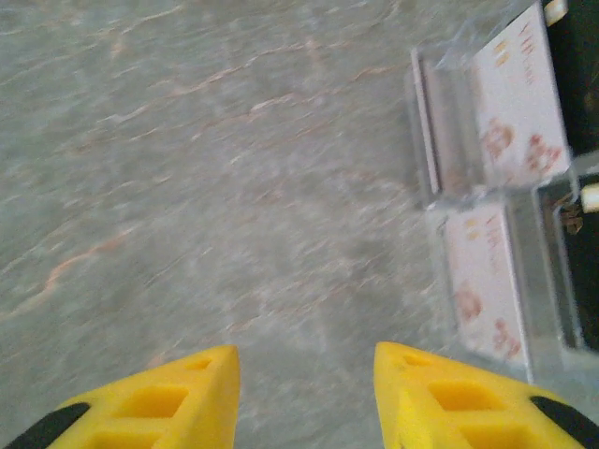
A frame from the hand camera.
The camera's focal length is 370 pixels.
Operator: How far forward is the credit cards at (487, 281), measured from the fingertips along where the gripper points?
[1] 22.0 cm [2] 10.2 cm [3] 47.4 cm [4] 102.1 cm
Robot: 2
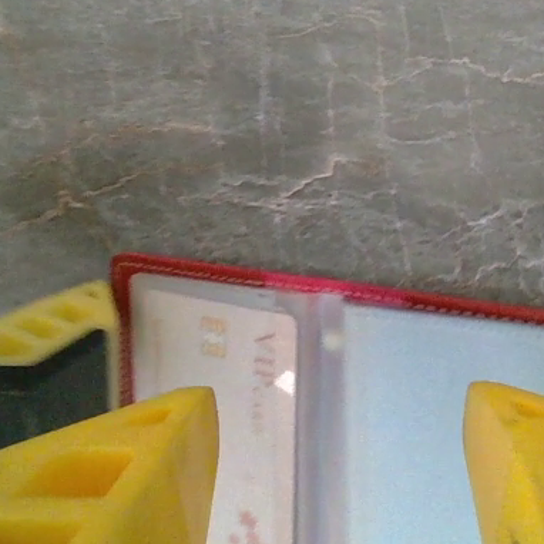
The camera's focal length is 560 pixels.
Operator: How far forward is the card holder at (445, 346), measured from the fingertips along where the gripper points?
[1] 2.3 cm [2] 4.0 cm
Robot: 2
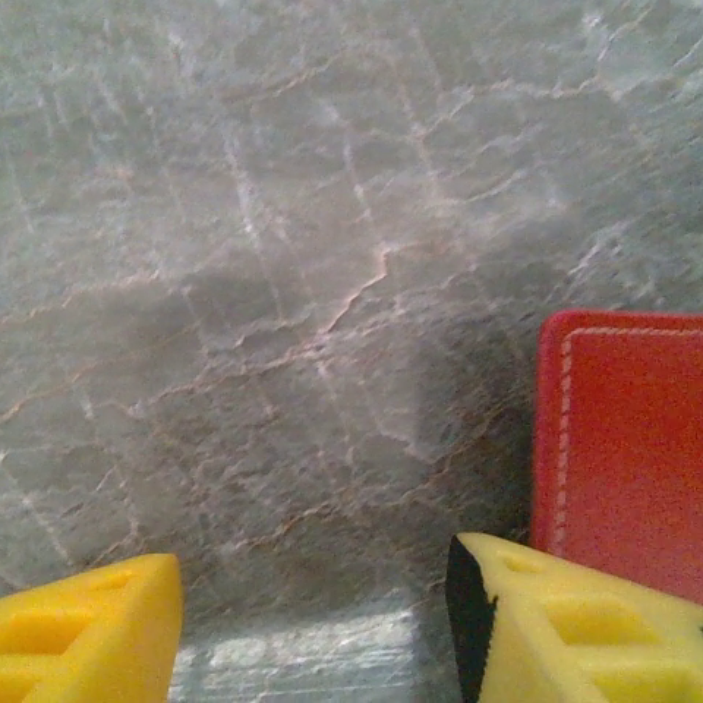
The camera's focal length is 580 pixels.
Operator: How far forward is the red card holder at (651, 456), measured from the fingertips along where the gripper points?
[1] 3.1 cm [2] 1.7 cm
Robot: 2
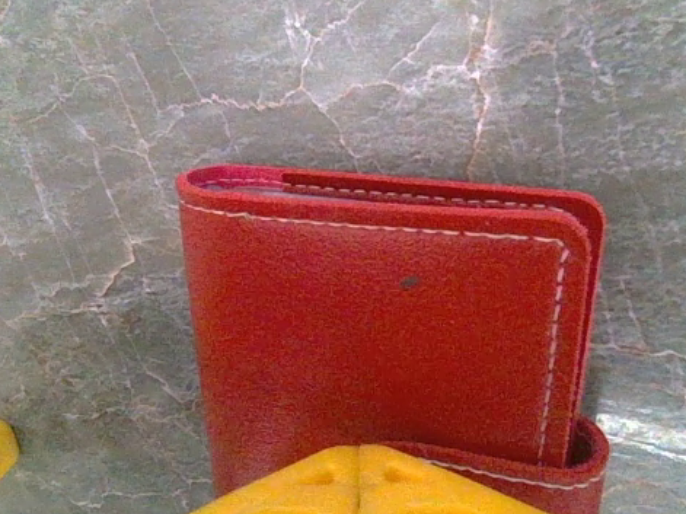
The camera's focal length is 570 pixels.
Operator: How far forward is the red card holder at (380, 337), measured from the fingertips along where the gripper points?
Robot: 1.0 cm.
